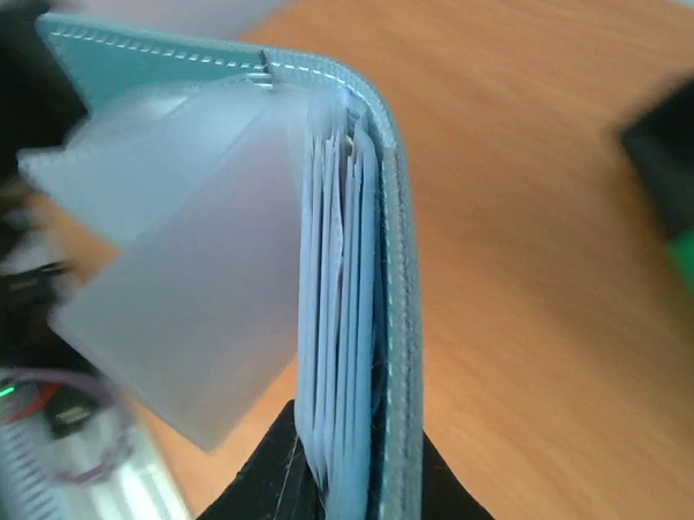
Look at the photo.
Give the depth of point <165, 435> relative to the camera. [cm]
40.1cm
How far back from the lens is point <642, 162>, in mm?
391mm
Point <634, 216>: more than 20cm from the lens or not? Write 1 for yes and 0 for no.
1
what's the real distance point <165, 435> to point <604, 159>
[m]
0.482m
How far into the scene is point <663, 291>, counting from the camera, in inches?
14.6in
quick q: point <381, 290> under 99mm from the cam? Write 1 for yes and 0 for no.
1
